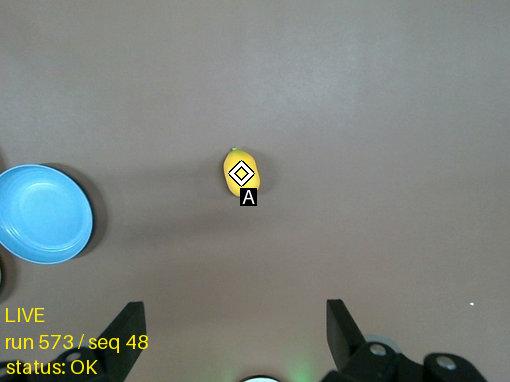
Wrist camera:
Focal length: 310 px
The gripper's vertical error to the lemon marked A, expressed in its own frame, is 48 mm up.
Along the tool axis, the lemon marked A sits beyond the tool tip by 375 mm.
